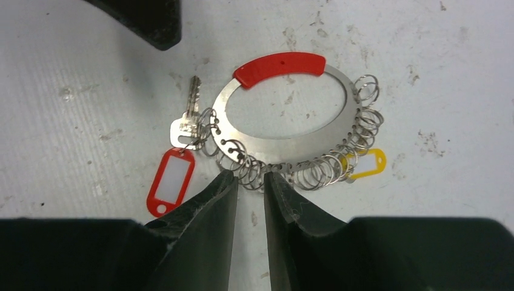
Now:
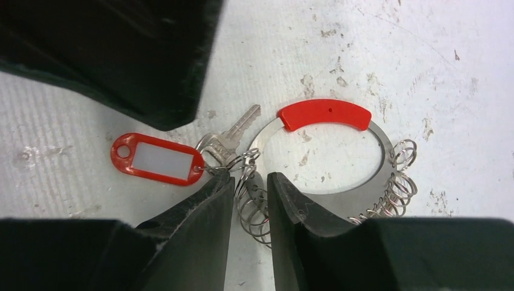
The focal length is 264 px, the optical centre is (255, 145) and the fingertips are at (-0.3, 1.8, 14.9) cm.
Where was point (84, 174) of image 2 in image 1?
[109, 106]
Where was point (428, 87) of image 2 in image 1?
[411, 36]
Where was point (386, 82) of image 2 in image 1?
[367, 33]
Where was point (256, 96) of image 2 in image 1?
[243, 46]
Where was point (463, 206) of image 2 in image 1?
[456, 147]
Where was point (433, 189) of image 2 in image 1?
[421, 130]
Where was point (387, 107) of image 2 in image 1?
[369, 55]
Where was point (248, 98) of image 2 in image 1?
[236, 48]
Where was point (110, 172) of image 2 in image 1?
[128, 105]
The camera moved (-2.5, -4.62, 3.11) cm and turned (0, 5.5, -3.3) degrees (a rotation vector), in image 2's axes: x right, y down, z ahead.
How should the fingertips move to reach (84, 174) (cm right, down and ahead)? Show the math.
In image 1: (109, 106)
Lens distortion: small
Corrected for the turn = (109, 106) rotated by (0, -5.5, 3.3) degrees = (77, 94)
Shift in y = 94 − 174 = -80 px
Pixels from centre = 94 − 145 = -51 px
Depth = (focal length × move down − pixels from centre × move ahead) ÷ shift = (264 × (-4.62) − (-51) × 3.11) ÷ (-80) = (-1219.68 − (-158.61)) ÷ (-80) = -1061.07 ÷ (-80) = 13.3 cm
Right of the camera = (x − centre x) × depth ÷ focal length = (84 − 255) × 13.3 ÷ 264 = -8.6 cm
Down from the camera = (y − centre y) × depth ÷ focal length = (174 − 145) × 13.3 ÷ 264 = 1.5 cm
From the fingertips = (right, down, depth) − fingertips = (-8.6, 1.5, 13.3) − (-0.3, 1.8, 14.9) = (-8.3, -0.3, -1.6) cm
Is that point where the fingertips would close? no
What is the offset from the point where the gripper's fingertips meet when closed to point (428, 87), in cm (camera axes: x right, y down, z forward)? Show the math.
In image 1: (411, 36)
Lens distortion: small
Corrected for the turn = (411, 36) rotated by (0, -5.5, 3.3) degrees = (384, 49)
Shift in x = 384 − 428 = -44 px
Pixels from centre = 384 − 255 = 129 px
Depth = (focal length × move right − pixels from centre × move ahead) ÷ shift = (264 × (-2.5) − 129 × 3.11) ÷ (-44) = (-660 − 401.19) ÷ (-44) = -1061.19 ÷ (-44) = 24.1 cm
Right of the camera ≈ 16.0 cm
Down from the camera ≈ -5.3 cm
From the fingertips = (right, down, depth) − fingertips = (16.0, -5.3, 24.1) − (-0.3, 1.8, 14.9) = (16.3, -7.1, 9.2) cm
Is that point where the fingertips would close? no
